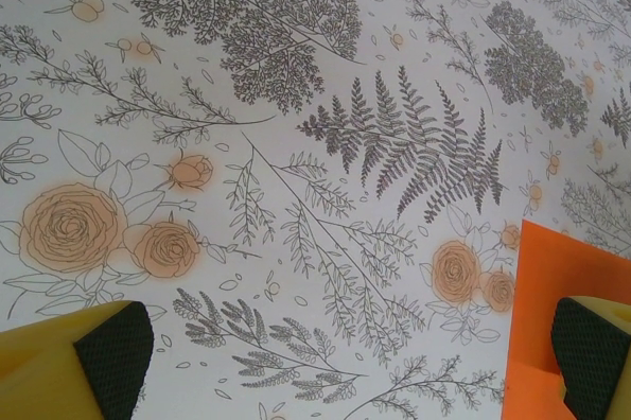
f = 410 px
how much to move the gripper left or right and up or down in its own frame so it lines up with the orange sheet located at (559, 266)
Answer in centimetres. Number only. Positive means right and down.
16.3, 13.4
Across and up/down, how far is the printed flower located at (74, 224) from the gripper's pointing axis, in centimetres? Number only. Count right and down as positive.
-12.2, 3.2
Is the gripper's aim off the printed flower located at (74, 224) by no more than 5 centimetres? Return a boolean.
False
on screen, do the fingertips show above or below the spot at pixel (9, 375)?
Above
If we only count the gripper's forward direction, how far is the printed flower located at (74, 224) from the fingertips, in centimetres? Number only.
8.4
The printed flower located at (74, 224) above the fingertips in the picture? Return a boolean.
True
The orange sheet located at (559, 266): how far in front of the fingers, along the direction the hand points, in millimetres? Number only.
179
